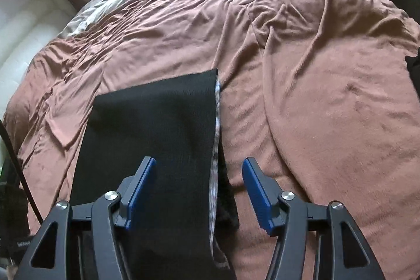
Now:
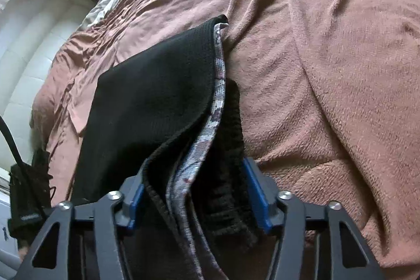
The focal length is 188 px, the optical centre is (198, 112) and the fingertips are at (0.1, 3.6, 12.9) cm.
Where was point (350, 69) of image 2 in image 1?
[299, 120]
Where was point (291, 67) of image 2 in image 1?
[258, 116]
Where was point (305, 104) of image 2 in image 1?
[266, 142]
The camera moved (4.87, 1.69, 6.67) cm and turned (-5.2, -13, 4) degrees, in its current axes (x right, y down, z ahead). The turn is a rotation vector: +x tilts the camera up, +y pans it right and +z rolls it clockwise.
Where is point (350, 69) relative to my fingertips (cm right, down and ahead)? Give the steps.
In image 1: (299, 120)
Lens distortion: too large to triangulate
Estimated depth ≈ 11.1 cm
Right of the camera ≈ 12.3 cm
Down from the camera ≈ -3.5 cm
From the fingertips = (right, down, depth) - fingertips = (12.3, -3.5, 11.1) - (0.1, 3.6, 12.9) = (12.2, -7.1, -1.8) cm
Between the fingers? no
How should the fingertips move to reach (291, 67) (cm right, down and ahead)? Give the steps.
In image 1: (258, 116)
Lens distortion: too large to triangulate
Estimated depth ≈ 14.6 cm
Right of the camera ≈ 8.1 cm
Down from the camera ≈ -3.9 cm
From the fingertips = (right, down, depth) - fingertips = (8.1, -3.9, 14.6) - (0.1, 3.6, 12.9) = (8.0, -7.5, 1.7) cm
Between the fingers? no
